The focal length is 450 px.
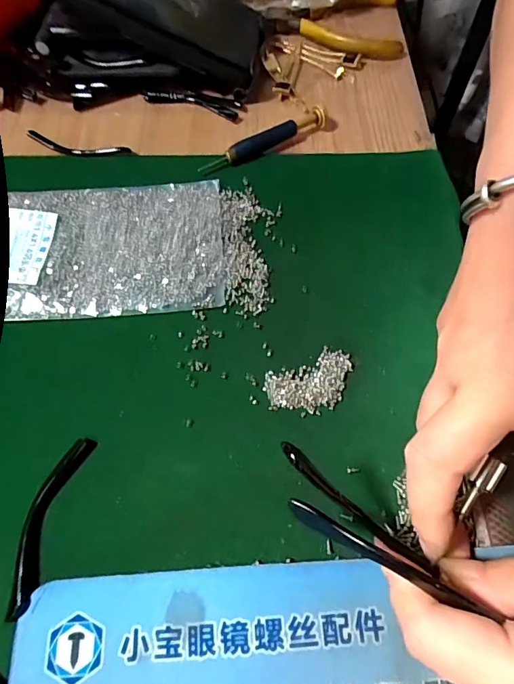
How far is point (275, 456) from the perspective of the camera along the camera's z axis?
0.682 ft

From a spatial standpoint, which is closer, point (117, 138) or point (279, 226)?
point (279, 226)

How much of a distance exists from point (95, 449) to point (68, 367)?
46mm

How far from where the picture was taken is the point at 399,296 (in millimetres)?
248

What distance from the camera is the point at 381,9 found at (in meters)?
0.378

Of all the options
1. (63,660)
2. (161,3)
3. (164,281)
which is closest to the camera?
(63,660)

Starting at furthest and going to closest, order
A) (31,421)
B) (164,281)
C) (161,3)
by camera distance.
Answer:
(161,3), (164,281), (31,421)

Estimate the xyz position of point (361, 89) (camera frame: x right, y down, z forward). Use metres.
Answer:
(0.077, -0.187, 0.335)

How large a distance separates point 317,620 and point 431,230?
8.45 inches

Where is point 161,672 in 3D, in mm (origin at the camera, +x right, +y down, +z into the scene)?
(-36, 124, 169)

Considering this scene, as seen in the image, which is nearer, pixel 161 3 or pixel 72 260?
pixel 72 260

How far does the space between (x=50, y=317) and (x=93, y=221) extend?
66 mm

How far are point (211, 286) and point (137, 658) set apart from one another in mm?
169

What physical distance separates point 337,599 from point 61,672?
108mm

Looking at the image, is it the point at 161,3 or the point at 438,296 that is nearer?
the point at 438,296

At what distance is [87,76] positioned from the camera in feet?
1.058

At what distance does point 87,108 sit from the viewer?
1.059 feet

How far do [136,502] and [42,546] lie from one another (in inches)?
1.61

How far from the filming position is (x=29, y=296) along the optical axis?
0.795ft

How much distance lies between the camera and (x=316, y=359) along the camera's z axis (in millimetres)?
229

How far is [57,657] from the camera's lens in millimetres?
172

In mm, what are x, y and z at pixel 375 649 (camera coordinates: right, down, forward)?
(45, 117, 172)

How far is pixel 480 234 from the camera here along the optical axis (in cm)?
15.0
